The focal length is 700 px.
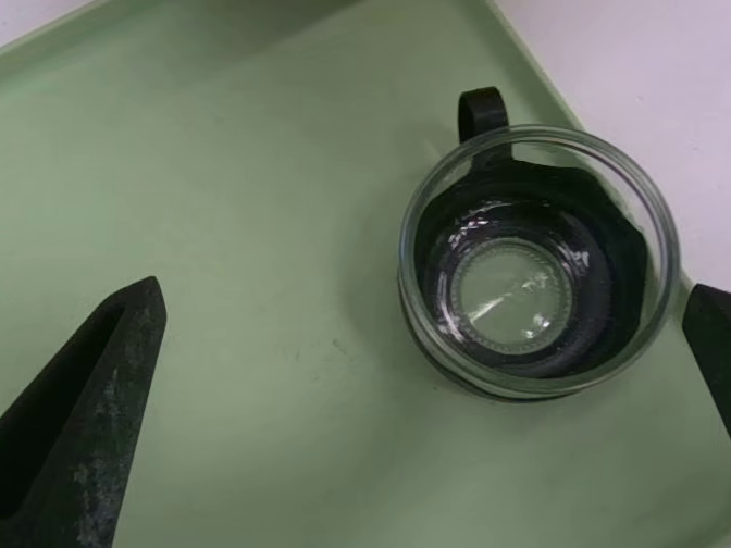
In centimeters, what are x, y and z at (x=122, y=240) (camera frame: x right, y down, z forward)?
(-8.6, -1.1, 25.0)

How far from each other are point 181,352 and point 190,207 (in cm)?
5.3

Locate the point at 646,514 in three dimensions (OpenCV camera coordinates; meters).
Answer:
(0.090, 0.077, 0.218)

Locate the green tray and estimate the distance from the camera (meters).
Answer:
[3, 201], 0.255 meters

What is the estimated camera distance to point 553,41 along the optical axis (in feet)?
0.885

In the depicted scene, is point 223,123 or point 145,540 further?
point 223,123

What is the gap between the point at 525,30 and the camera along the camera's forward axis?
0.890 ft

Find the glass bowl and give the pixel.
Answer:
(540,260)

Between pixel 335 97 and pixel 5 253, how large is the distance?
13.1 centimetres

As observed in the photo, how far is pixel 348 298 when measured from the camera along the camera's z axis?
24.1cm

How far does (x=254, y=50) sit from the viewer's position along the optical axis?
0.886 feet

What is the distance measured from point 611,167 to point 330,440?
0.121 m

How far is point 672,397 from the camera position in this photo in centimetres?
22.9

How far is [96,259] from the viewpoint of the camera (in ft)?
0.813

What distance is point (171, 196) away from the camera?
254mm

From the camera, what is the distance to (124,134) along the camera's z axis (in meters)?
0.262

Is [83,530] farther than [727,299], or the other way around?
[727,299]

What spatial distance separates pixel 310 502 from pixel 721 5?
0.239 meters

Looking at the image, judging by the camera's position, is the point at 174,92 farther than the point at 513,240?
Yes
